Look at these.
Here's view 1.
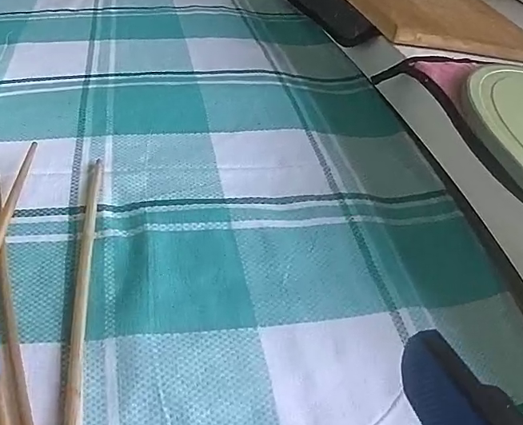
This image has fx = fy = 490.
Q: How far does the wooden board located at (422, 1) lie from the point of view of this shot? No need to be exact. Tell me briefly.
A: 47 cm or so.
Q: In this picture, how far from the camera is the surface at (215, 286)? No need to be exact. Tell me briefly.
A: Approximately 27 cm.
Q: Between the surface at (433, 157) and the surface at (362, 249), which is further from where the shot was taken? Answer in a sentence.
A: The surface at (433, 157) lies farther out.
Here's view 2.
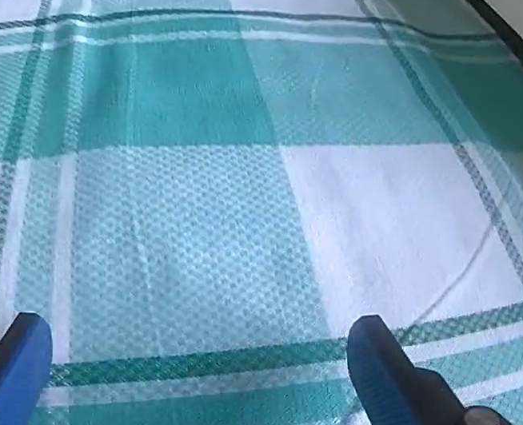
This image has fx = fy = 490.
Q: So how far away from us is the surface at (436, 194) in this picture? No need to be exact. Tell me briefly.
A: About 18 cm.
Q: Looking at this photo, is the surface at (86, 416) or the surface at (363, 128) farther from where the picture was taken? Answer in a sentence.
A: I think the surface at (363, 128).
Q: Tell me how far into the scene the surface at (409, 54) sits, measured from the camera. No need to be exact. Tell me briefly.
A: Depth: 24 cm.
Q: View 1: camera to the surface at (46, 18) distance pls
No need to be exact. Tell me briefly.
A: About 50 cm from the camera.
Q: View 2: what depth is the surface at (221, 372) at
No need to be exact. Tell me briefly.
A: 13 cm.
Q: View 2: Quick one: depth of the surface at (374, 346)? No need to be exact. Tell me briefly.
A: 10 cm.
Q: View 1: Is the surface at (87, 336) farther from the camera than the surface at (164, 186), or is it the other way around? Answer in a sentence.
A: It's the surface at (164, 186).
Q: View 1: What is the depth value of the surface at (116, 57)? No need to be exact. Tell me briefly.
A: Maybe 44 cm.
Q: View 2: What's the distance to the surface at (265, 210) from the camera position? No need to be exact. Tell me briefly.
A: About 16 cm.
